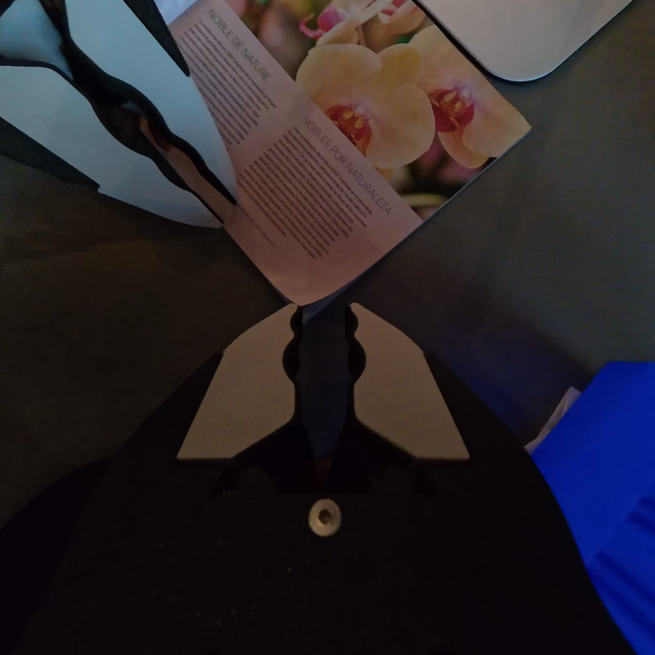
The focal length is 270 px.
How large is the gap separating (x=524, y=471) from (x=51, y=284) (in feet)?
0.783

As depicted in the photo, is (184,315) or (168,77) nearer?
(168,77)

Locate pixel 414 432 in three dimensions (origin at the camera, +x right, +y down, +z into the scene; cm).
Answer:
(2.2, 2.6, 6.8)

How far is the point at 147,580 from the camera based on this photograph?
0.138ft

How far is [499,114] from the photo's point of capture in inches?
6.33

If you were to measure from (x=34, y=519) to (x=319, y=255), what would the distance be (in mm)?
208

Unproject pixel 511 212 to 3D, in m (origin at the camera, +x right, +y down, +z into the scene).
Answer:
(0.106, -0.066, 0.158)

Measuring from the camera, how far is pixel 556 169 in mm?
159

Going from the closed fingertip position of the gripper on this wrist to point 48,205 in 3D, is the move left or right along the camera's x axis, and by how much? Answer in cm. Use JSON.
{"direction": "left", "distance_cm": 16.7}

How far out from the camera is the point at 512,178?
15.9 centimetres

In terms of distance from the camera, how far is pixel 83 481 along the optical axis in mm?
148

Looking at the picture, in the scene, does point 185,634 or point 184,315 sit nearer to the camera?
point 185,634

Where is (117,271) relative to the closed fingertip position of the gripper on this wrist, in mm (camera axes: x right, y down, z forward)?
(-123, -23, 19)

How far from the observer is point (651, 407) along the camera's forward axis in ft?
0.353

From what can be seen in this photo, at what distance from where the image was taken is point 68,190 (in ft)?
0.544

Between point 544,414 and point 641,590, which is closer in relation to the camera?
point 641,590

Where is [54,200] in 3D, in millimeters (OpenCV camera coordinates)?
(-165, -77, 166)

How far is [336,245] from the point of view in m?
0.160

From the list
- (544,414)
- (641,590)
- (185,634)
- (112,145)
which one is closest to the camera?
(185,634)

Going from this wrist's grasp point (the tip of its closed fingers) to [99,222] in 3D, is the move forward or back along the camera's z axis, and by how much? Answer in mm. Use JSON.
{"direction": "forward", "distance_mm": 21}

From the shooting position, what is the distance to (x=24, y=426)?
0.160 m

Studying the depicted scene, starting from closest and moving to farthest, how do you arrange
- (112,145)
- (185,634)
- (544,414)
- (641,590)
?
(185,634)
(641,590)
(112,145)
(544,414)

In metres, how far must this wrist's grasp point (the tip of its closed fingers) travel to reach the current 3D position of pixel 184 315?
0.084

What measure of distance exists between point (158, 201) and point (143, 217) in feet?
0.140

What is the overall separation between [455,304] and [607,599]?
12.1 cm

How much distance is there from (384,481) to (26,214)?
0.244 m

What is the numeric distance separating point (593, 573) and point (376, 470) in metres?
0.081
